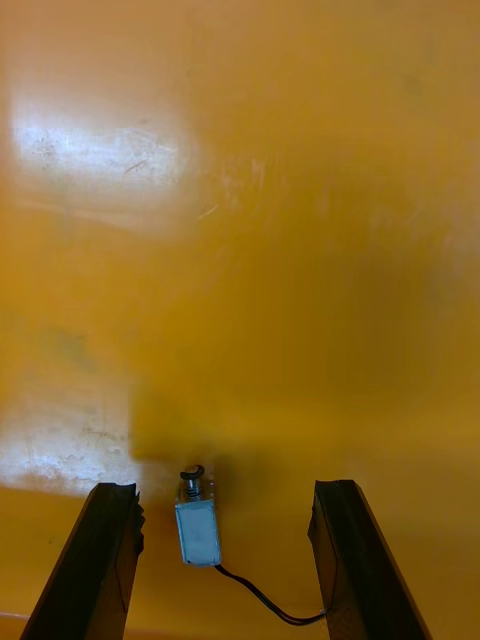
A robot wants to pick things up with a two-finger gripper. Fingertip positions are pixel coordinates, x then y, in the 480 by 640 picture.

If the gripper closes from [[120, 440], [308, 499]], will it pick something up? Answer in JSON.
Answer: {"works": false, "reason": "slips"}

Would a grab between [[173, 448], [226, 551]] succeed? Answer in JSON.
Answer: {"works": false, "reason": "slips"}

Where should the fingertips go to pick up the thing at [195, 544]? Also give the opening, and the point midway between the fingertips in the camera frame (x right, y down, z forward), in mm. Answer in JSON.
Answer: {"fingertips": [[143, 509], [257, 504]], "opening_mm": 34, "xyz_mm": [-9, 58, 116]}

